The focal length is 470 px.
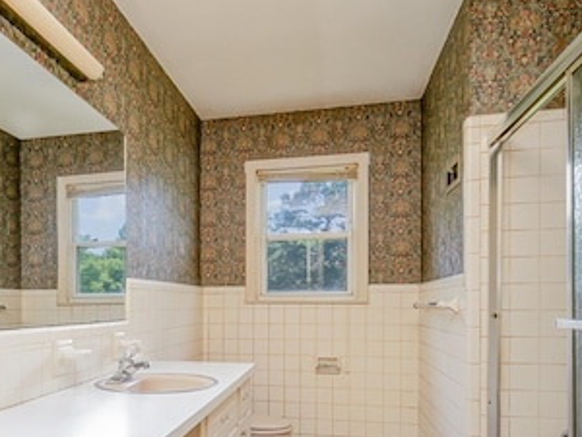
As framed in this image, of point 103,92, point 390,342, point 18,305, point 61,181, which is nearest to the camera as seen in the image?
point 18,305

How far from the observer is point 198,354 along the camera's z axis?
3166mm

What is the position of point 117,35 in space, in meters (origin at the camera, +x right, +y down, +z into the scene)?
(-0.81, -0.81, 2.16)

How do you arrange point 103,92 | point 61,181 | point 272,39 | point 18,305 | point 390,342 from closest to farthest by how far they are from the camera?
point 18,305
point 61,181
point 103,92
point 272,39
point 390,342

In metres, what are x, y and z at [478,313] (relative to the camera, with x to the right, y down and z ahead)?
(0.77, 0.43, 2.15)

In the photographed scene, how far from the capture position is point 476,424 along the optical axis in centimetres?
207

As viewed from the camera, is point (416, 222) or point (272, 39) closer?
point (272, 39)

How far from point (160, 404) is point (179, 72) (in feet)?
6.82

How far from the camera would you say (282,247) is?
343 centimetres

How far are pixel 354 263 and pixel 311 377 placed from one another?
0.84 meters

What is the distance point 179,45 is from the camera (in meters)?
2.54

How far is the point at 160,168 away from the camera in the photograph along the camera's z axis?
2613 millimetres

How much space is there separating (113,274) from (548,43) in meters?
2.05

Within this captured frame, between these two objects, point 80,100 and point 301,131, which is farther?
point 301,131

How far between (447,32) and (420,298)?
4.99ft

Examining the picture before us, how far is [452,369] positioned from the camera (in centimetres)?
234

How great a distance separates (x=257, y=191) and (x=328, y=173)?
510 millimetres

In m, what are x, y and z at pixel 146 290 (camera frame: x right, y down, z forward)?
(-0.76, 0.38, 2.30)

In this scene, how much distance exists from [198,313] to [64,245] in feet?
5.63

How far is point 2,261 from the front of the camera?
1302mm

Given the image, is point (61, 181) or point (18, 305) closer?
point (18, 305)

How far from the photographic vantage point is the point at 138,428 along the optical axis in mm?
1050

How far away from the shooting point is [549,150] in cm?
225
